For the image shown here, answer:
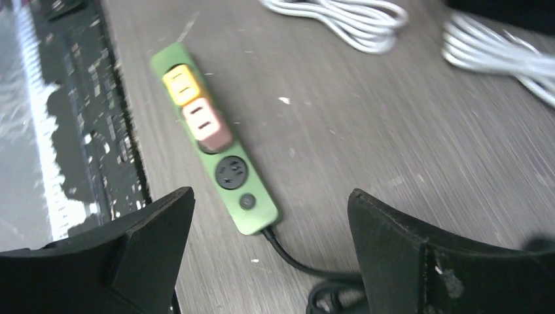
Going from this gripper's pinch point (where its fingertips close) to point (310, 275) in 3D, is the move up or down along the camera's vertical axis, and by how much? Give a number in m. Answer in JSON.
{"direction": "down", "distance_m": 0.095}

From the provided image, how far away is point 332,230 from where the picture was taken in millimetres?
296

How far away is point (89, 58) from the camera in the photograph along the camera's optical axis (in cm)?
39.8

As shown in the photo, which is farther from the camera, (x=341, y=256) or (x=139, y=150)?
(x=139, y=150)

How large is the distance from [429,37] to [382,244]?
0.311 metres

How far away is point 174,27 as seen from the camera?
0.386m

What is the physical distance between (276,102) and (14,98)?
0.383 metres

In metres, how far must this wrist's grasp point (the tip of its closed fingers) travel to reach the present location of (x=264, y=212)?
0.138

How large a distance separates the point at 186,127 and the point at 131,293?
28.2 cm

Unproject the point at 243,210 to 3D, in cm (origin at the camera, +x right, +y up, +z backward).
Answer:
(-3.1, -5.1, -28.7)

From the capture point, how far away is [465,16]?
29.9cm

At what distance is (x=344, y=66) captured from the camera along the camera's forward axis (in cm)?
33.2

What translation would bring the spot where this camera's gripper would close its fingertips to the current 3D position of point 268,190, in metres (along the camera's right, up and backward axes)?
(-0.004, -0.015, -0.167)

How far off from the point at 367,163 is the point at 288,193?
9.2cm

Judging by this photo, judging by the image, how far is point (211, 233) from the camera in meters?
0.317

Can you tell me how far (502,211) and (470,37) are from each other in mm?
176

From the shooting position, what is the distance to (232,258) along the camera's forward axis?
1.010 ft

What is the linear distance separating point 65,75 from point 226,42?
239 mm

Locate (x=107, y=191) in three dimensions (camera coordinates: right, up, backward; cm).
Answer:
(-20.7, -3.8, -34.9)

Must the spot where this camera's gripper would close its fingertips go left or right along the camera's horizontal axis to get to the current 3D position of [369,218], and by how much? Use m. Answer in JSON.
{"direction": "right", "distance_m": 0.042}

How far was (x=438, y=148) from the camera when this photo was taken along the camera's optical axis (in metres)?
0.295

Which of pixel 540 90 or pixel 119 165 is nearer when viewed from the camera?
pixel 540 90

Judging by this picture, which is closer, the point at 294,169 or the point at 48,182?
the point at 294,169

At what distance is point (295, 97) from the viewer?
0.334m

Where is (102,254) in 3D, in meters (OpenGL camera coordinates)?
(-0.044, -0.024, -0.072)
